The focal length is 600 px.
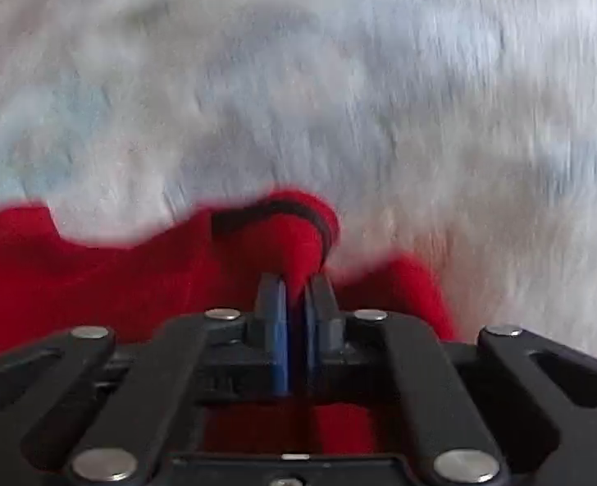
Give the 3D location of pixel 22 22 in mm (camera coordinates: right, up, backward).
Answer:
(-371, 284, -717)

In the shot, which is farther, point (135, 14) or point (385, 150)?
point (135, 14)

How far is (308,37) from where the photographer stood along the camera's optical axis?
0.309 meters

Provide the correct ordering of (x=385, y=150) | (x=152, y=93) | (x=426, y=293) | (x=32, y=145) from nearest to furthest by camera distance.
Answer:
(x=426, y=293)
(x=385, y=150)
(x=152, y=93)
(x=32, y=145)

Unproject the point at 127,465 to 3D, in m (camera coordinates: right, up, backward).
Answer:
(-0.017, -0.024, -0.059)

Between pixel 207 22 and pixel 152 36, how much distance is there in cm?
5.7

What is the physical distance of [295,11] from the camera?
1.076 feet

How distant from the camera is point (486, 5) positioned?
0.248 metres

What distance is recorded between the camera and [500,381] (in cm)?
8.3

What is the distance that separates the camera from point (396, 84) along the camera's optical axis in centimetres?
25.4

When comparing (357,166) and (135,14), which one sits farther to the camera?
(135,14)

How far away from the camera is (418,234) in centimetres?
20.0

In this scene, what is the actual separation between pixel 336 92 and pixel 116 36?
10.21 inches

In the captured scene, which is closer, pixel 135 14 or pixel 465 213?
pixel 465 213

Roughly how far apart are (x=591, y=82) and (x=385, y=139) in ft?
0.277

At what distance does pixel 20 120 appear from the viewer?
48.0 centimetres

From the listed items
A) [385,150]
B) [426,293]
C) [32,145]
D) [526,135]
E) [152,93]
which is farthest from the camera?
[32,145]

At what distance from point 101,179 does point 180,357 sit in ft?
0.947

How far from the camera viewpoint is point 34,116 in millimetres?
468

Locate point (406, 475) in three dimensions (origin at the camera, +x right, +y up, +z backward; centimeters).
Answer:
(1.1, -2.5, -6.0)

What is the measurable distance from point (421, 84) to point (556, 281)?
120 mm

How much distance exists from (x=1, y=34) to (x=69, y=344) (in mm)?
823

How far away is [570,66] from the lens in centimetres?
20.1
